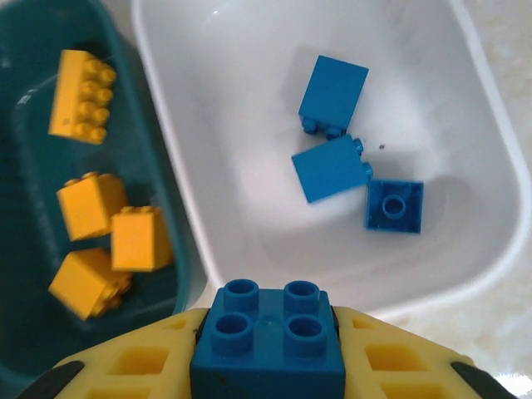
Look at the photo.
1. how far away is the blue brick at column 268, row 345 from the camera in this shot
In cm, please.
6.7 cm
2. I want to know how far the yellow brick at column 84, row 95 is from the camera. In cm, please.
24.3 cm
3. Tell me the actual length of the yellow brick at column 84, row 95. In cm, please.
6.4 cm
